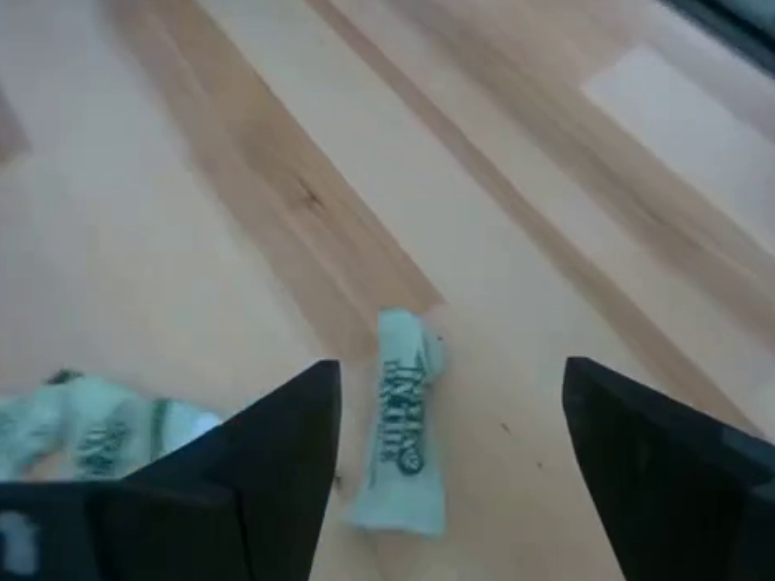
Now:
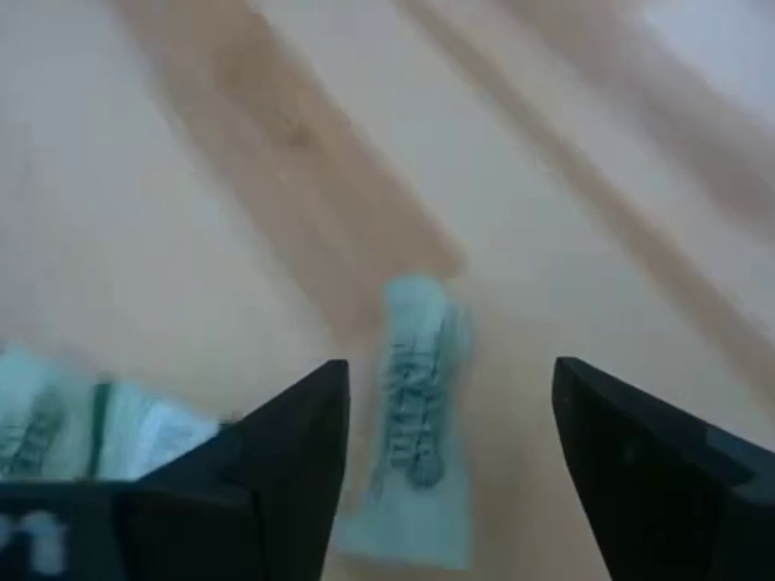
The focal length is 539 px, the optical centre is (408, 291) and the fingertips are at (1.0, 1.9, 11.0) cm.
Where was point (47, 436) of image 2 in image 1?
[117, 441]
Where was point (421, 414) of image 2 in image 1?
[406, 416]
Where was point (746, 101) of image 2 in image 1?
[671, 161]
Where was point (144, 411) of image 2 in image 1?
[193, 420]
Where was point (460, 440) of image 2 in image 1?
[437, 436]
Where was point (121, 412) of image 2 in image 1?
[175, 422]
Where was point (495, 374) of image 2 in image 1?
[467, 386]
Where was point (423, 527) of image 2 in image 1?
[410, 505]
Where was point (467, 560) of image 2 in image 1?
[445, 531]
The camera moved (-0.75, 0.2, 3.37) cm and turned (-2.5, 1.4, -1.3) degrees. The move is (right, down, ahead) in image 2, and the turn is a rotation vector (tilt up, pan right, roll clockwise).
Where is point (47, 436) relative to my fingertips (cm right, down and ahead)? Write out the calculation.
In image 1: (117, 441)
Lens distortion: small
With the camera's turn undone = (117, 441) rotated by (2.5, -1.4, 1.3) degrees = (100, 411)
Parallax in x = 100 − 47 = 53 px
Pixels from centre = 100 − 408 = -308 px
Depth = (focal length × move right − pixels from centre × move ahead) / parallax = (539 × (-0.75) − (-308) × 3.37) / 53 = (-404.25 − (-1037.96)) / 53 = 633.71 / 53 = 12.0 cm
Right of the camera ≈ -8.2 cm
Down from the camera ≈ 3.3 cm
Offset = (right, down, depth) − fingertips = (-8.2, 3.3, 12.0) − (1.0, 1.9, 11.0) = (-9.2, 1.4, 1.0) cm
Between the fingers? no
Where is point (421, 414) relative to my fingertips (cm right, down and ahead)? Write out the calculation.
In image 1: (406, 416)
Lens distortion: small
With the camera's turn undone = (406, 416) rotated by (2.5, -1.4, 1.3) degrees = (390, 391)
Parallax in x = 390 − 421 = -31 px
Pixels from centre = 390 − 408 = -18 px
Depth = (focal length × move right − pixels from centre × move ahead) / parallax = (539 × (-0.75) − (-18) × 3.37) / (-31) = (-404.25 − (-60.66)) / (-31) = -343.59 / (-31) = 11.1 cm
Right of the camera = (x − centre x) × depth / focal length = (421 − 408) × 11.1 / 539 = 0.3 cm
Down from the camera = (y − centre y) × depth / focal length = (414 − 291) × 11.1 / 539 = 2.5 cm
Offset = (right, down, depth) − fingertips = (0.3, 2.5, 11.1) − (1.0, 1.9, 11.0) = (-0.7, 0.6, 0.1) cm
Between the fingers? yes
